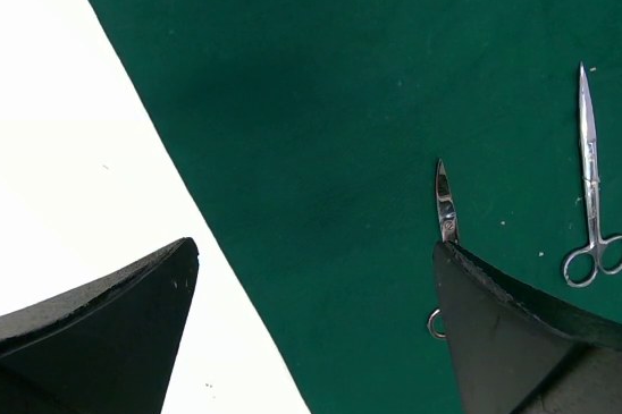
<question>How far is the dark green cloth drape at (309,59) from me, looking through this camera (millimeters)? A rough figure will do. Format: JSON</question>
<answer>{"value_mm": 236}</answer>
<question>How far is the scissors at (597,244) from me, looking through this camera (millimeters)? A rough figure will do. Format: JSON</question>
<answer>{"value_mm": 313}</answer>
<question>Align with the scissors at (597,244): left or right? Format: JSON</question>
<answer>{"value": "right"}</answer>
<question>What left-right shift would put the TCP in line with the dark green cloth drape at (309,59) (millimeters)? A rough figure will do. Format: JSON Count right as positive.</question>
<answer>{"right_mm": -9}</answer>
